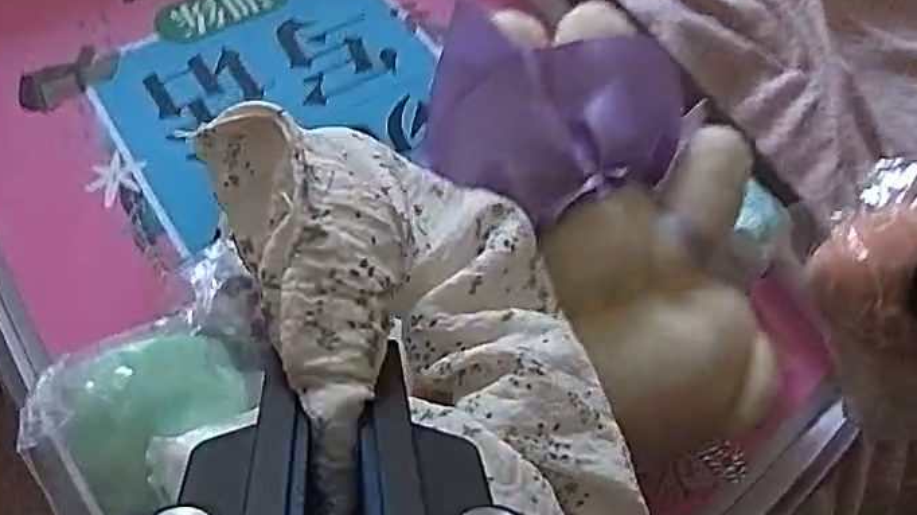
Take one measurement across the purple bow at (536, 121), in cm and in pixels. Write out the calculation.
Physical span ≈ 5.4 cm
Endpoints: (431, 101), (676, 149)
Apparent span = √((676 − 431)² + (149 − 101)²) = 250 px
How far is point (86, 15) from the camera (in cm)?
28.1
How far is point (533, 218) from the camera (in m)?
0.165
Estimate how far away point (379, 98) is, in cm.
27.7
